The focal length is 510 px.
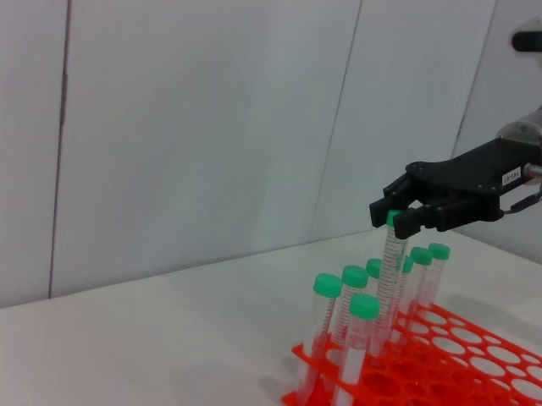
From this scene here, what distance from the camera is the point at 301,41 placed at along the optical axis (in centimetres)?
65.3

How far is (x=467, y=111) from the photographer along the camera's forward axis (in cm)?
100.1

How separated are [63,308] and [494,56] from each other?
2.787ft

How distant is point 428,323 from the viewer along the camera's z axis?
19.89 inches

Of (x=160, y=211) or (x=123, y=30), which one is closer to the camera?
(x=123, y=30)

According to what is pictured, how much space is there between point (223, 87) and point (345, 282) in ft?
0.95

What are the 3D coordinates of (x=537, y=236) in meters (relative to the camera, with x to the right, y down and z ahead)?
(0.491, 0.057, 0.940)

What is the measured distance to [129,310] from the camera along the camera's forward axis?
0.53 meters

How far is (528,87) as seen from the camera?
0.92 meters

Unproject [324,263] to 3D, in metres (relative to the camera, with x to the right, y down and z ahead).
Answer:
(0.086, 0.084, 0.742)

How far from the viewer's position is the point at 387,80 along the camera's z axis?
80.1 centimetres

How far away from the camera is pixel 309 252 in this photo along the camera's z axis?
775 mm

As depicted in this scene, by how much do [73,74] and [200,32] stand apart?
0.14m

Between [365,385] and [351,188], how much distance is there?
47.5 cm

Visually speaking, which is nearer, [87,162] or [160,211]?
[87,162]

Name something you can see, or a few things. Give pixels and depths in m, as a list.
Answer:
- wall [212, 127]: 0.606 m

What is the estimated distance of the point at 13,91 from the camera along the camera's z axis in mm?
453

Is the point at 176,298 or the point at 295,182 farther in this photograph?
the point at 295,182
